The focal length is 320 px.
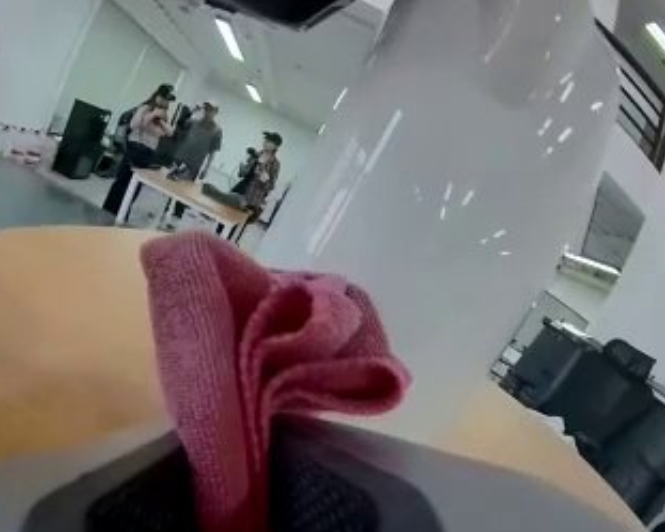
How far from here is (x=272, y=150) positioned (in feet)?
11.217

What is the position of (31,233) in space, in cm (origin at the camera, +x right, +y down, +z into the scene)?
(-23.4, -2.5, 18.3)

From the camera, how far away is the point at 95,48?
3.047 m

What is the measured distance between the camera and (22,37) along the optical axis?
6.179ft

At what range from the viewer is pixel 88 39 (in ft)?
9.354

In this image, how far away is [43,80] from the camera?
2.451 m

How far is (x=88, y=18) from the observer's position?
2.661m

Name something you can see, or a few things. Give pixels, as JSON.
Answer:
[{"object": "cloth", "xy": [279, 332]}]

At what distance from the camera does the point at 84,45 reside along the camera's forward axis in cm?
282.6

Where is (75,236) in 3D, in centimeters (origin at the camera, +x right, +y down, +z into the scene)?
(-22.1, -2.6, 22.3)

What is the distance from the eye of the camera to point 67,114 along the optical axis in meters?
3.099
